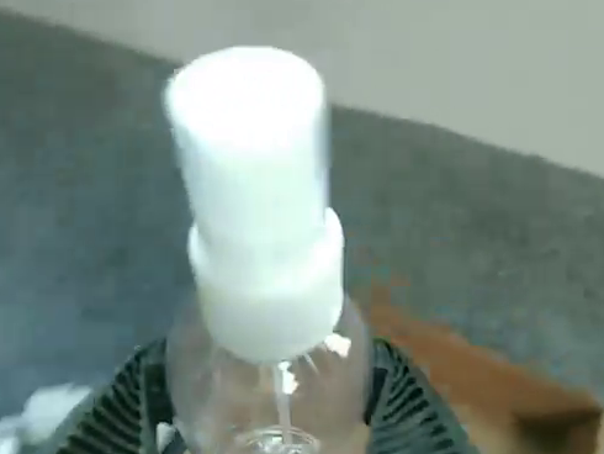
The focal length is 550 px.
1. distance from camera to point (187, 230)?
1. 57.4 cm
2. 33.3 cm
2.
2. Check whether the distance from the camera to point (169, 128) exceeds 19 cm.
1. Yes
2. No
1.
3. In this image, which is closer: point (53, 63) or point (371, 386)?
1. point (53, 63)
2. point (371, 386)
2.
